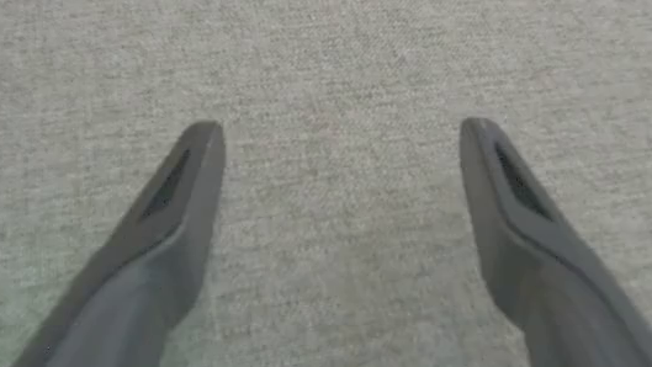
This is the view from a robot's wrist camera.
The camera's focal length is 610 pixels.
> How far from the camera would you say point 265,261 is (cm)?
10.2cm
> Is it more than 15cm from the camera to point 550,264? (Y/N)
N
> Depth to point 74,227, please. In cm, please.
10.0cm
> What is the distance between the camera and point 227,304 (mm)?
98mm
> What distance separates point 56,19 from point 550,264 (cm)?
10.8cm
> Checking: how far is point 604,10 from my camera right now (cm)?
14.8cm
